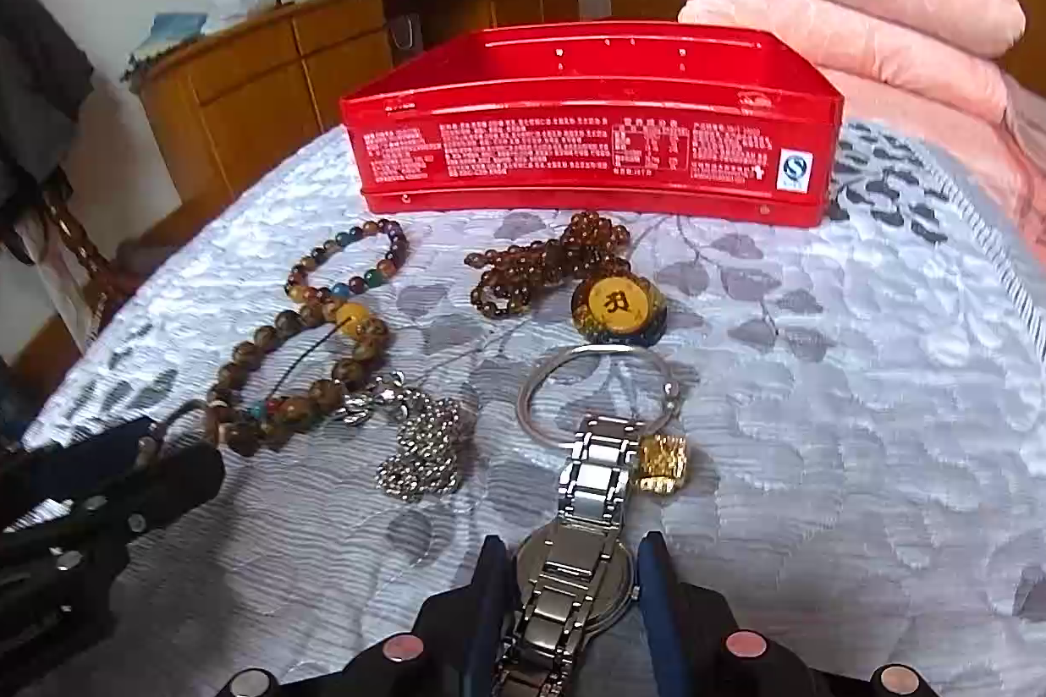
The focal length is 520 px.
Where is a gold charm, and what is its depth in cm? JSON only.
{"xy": [663, 455], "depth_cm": 14.0}
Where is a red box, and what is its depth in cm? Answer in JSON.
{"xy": [560, 116], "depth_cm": 20.5}
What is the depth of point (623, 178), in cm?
22.4
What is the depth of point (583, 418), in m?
0.158
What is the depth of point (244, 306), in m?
0.216
